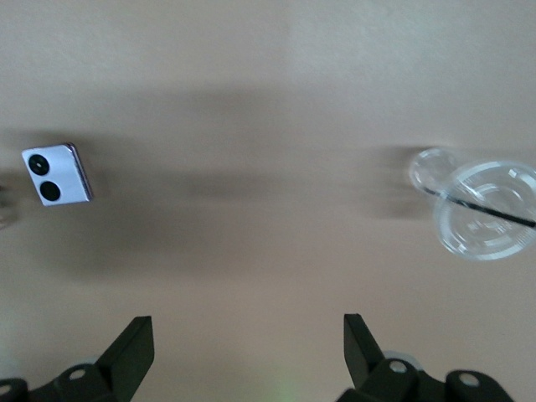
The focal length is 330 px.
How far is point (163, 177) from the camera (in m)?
0.46
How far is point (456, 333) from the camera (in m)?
0.51
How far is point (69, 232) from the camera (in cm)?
51.0
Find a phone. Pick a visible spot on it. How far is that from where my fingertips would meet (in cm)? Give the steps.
Where the fingertips would meet: at (248, 320), depth: about 16.4 cm
Phone: at (54, 167), depth: about 45.0 cm
Ahead = object depth - fingertip depth = 45.0 - 16.4 = 28.6 cm
Right of the fingertips: about -29.1 cm
Down from the fingertips: about -10.8 cm
Straight-line distance = sqrt(ahead^2 + right^2 + down^2) = sqrt(28.6^2 + (-29.1)^2 + (-10.8)^2) = 42.2 cm
